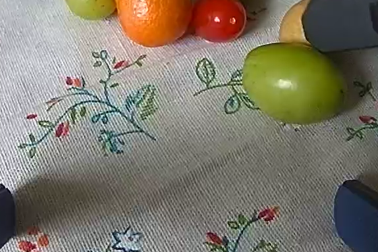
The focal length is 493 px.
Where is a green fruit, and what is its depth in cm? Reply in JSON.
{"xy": [294, 81], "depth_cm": 15.4}
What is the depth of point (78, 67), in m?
0.19
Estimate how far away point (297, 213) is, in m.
0.15
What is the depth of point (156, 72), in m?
0.18
